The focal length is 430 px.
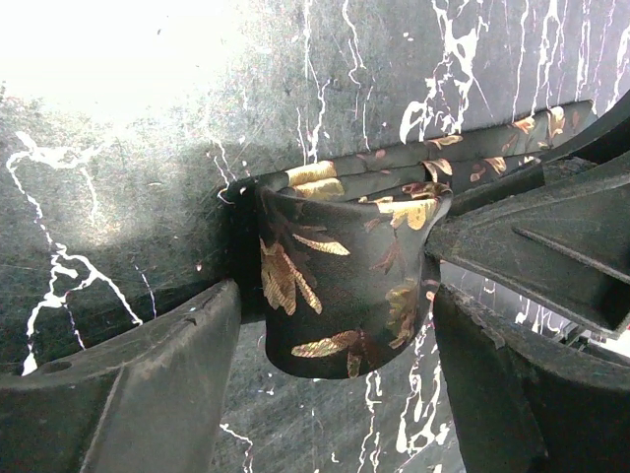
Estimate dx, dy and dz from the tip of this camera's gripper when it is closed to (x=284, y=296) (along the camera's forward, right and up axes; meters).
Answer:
(-0.021, -0.016, 0.001)

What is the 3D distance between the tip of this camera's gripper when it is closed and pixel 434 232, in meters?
0.048

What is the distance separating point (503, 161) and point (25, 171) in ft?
0.740

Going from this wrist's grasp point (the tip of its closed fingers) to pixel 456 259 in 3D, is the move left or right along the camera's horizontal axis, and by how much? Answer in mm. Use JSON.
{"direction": "right", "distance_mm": 50}

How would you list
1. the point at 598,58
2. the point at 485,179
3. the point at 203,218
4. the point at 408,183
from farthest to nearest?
the point at 598,58 > the point at 485,179 > the point at 408,183 > the point at 203,218

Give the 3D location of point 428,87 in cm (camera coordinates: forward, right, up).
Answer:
(19.6, 5.3, 7.0)

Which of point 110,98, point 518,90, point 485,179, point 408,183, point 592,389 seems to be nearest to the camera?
point 592,389

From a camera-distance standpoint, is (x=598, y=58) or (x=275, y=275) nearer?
(x=275, y=275)

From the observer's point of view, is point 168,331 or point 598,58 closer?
point 168,331

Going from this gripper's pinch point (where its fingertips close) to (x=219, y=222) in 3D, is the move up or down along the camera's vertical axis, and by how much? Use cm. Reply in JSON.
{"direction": "up", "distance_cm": 2.4}

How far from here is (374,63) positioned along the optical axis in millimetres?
172

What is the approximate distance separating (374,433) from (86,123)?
20.3 centimetres

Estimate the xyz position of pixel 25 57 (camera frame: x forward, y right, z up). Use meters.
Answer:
(0.103, -0.067, 0.042)

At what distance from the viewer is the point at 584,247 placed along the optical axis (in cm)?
15.3

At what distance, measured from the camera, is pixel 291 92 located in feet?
0.494

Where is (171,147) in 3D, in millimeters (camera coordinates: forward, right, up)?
(129, -42, 26)

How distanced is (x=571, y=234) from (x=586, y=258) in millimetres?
10

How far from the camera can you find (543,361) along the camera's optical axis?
76 millimetres

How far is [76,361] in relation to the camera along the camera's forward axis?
3.23 inches

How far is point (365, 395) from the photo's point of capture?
0.218m

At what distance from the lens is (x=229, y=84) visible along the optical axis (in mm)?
135

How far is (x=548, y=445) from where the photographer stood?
0.065 m

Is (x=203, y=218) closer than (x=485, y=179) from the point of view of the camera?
Yes

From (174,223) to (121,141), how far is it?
0.028m

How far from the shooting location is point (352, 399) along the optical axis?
8.34 inches

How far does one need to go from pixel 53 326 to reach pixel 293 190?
0.264 ft
